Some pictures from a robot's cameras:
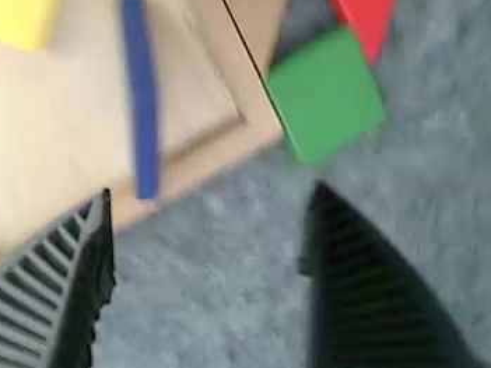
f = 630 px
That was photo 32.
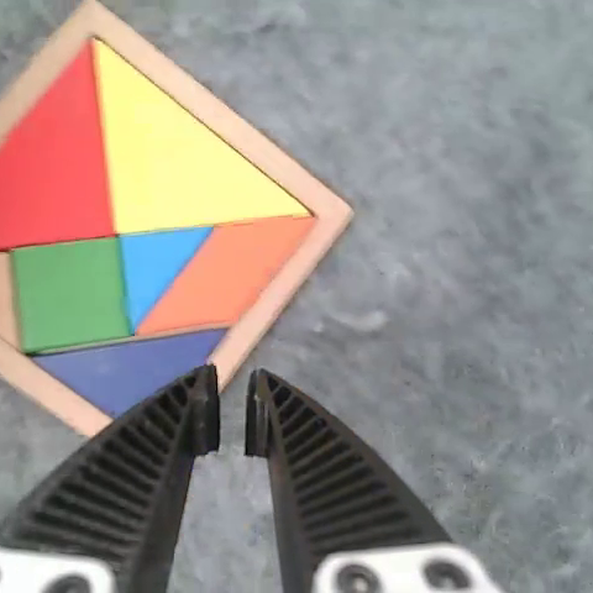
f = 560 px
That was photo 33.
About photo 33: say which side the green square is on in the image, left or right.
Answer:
left
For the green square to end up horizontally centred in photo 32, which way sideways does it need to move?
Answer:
left
